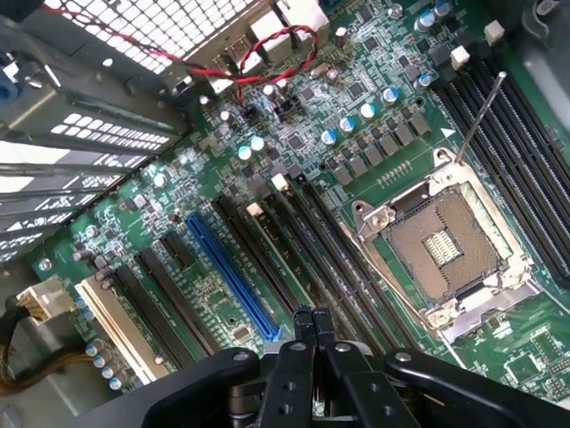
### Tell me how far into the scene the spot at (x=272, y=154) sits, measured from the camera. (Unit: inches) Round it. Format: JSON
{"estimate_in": 8}

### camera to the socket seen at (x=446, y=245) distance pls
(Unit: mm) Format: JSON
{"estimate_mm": 208}

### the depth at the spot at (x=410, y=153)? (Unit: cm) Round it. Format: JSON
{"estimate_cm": 20}

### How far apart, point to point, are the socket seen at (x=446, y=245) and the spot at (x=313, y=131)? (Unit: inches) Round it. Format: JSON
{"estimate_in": 4}

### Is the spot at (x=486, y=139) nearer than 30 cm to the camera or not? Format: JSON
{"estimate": true}

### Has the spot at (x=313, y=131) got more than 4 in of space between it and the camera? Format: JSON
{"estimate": true}

